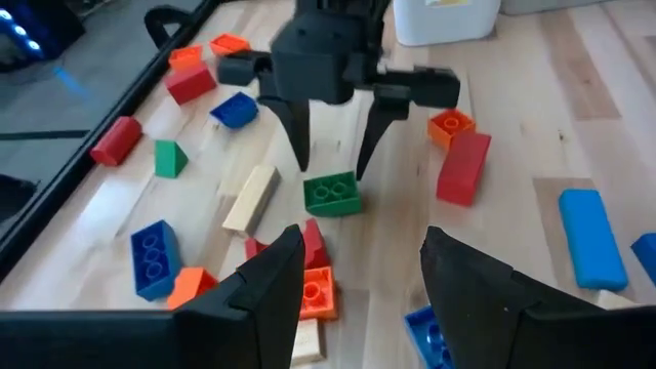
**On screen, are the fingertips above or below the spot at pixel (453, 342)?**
Above.

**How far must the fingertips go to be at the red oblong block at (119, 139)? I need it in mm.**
400 millimeters.

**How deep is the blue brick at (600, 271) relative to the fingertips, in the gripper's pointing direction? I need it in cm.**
9.0 centimeters.

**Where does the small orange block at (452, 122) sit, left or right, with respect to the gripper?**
Right.

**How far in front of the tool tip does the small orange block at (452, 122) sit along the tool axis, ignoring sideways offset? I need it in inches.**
8.9 inches.

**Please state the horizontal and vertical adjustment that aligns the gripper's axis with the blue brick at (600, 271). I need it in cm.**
Right by 16.8 centimeters, down by 7.1 centimeters.

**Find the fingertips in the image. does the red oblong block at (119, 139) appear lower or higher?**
Higher.

